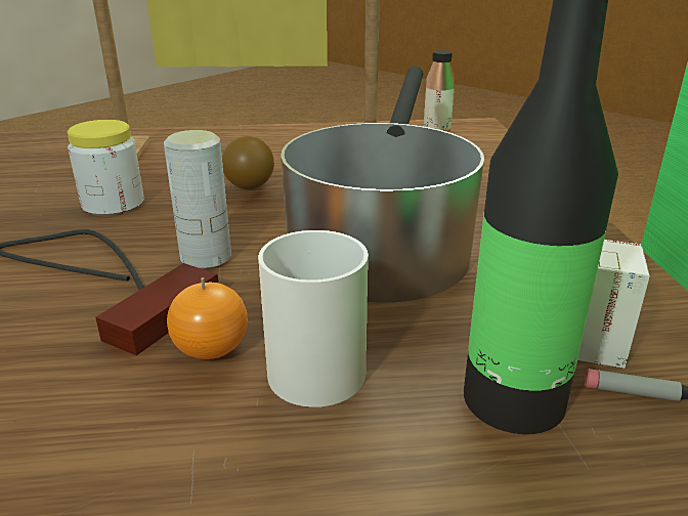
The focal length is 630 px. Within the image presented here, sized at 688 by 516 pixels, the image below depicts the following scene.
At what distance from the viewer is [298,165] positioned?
671mm

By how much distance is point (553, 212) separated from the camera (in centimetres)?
35.9

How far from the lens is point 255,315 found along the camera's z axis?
57.3cm

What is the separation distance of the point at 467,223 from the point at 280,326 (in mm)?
238

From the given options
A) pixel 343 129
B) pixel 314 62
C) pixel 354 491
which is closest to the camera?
pixel 354 491

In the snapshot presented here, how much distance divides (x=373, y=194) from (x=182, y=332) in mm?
194

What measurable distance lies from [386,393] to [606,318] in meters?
0.182

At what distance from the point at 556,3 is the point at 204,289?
0.322 metres

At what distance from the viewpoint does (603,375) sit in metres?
0.475

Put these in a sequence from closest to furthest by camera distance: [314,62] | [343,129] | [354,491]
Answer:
1. [354,491]
2. [343,129]
3. [314,62]

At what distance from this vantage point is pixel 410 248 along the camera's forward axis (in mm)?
565

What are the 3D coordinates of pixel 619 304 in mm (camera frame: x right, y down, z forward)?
(212, 36, 479)

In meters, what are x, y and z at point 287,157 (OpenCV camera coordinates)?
(-0.058, -0.102, 0.637)

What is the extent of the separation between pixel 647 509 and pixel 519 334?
0.131 meters

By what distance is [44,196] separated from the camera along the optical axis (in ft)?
2.681

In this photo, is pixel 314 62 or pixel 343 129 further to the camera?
pixel 314 62

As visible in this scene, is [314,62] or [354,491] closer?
[354,491]

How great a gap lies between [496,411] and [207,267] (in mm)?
334

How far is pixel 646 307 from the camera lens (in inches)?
22.94

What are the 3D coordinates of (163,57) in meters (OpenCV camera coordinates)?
(-0.246, -0.273, 0.858)

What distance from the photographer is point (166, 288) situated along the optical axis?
22.36 inches

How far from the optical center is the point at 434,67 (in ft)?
3.216
